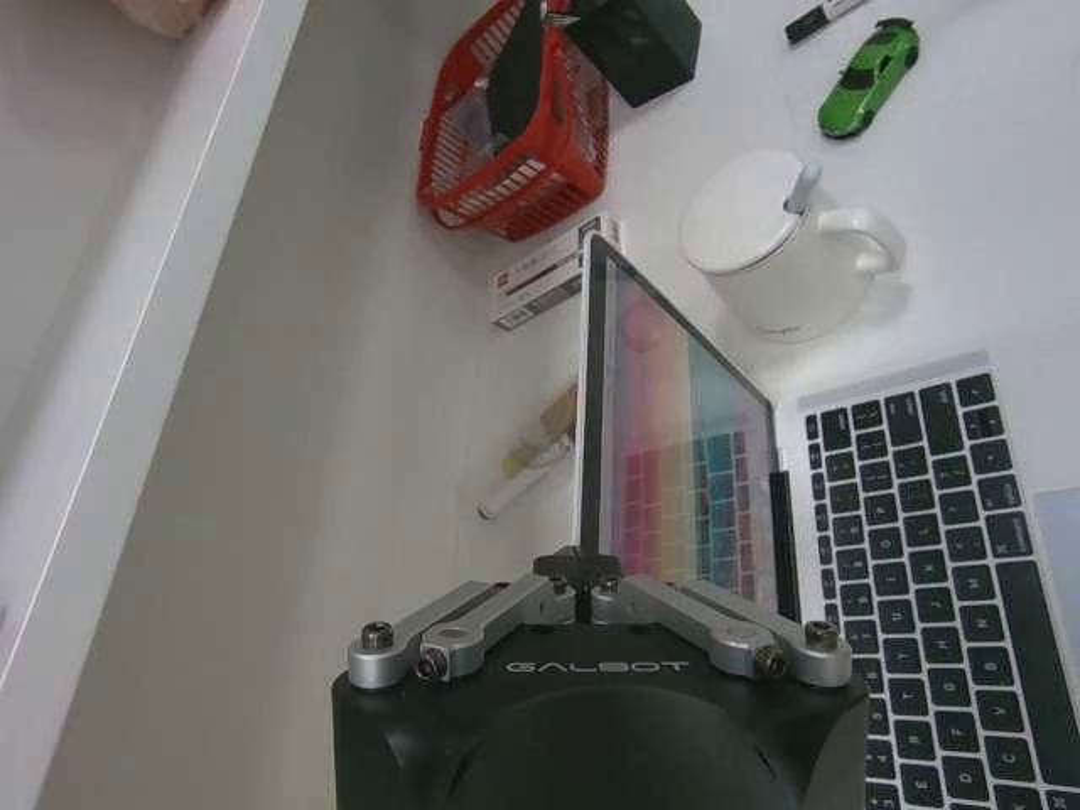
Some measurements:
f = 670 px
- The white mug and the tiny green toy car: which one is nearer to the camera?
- Closer: the white mug
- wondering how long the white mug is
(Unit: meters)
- Looks like 0.119 m.
